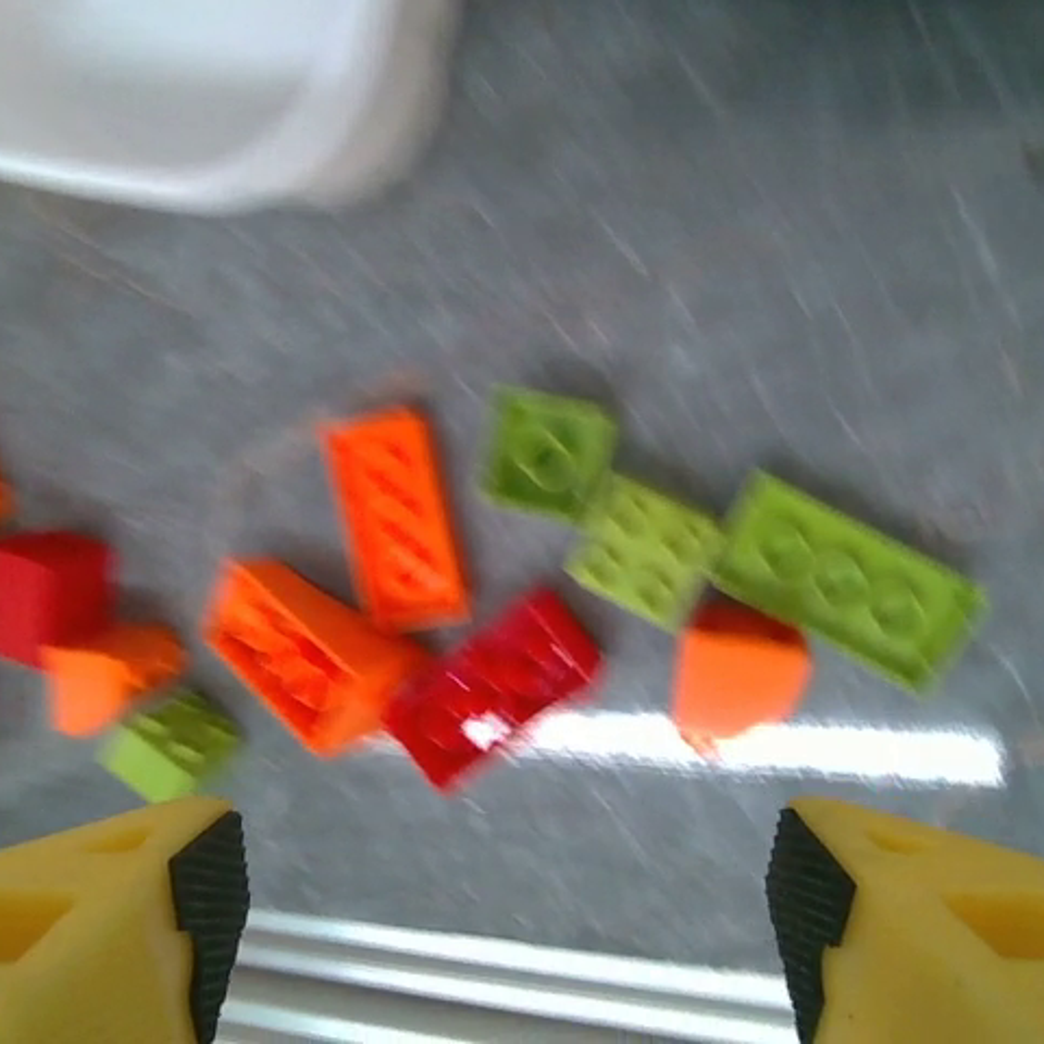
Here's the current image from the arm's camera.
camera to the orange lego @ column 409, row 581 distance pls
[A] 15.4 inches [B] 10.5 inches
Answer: [B] 10.5 inches
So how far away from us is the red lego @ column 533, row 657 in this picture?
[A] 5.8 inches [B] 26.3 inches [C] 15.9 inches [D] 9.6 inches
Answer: [D] 9.6 inches
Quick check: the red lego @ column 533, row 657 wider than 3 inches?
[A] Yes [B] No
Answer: [B] No
